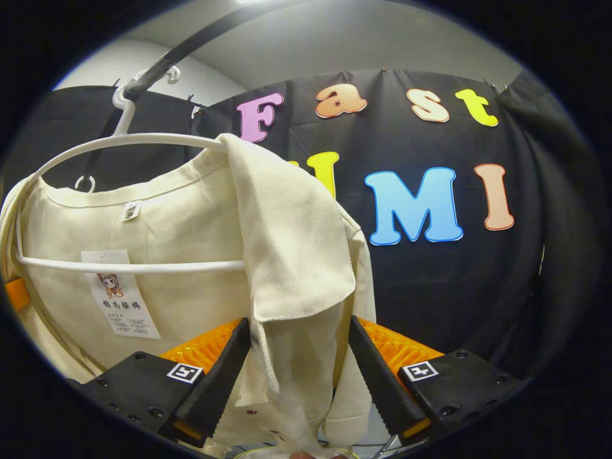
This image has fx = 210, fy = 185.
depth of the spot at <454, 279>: 597 mm
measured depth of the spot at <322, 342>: 139 mm
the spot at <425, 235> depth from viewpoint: 635 mm
